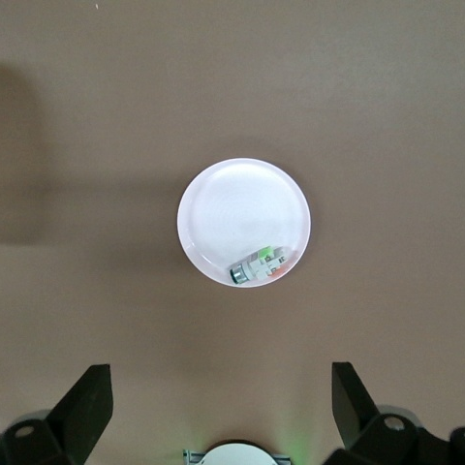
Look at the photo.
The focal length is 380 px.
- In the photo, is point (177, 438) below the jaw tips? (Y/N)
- Y.
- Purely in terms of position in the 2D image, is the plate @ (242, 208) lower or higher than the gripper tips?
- The plate @ (242, 208) is higher in the 2D image.
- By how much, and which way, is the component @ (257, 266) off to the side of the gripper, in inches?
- About 1.2 in right, I think.
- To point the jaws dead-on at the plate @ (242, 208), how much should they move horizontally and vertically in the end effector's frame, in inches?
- Go 0.4 in right and 2.1 in up.
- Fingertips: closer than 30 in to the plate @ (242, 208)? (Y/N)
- Y.
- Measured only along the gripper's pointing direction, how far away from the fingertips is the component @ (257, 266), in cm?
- 35.7 cm or so.
